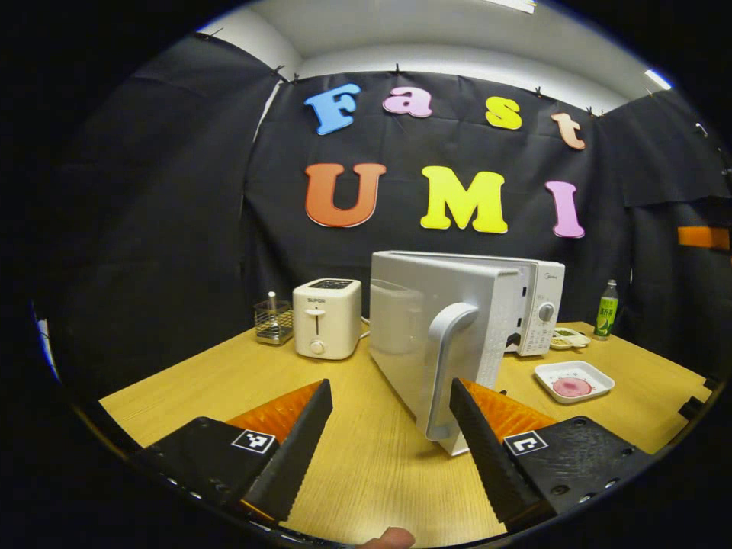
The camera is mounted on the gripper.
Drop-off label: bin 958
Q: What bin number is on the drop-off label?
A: Bin 958
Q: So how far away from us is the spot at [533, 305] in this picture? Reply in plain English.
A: Depth: 39.8cm.
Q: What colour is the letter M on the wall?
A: The letter M is yellow.
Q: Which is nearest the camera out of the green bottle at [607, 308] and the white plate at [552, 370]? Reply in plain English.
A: The white plate is closest.
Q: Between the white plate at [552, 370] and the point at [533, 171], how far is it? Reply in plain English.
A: Looks like 86.9cm.
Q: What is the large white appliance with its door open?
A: It is a microwave.
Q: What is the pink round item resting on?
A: It is resting in a white dish.
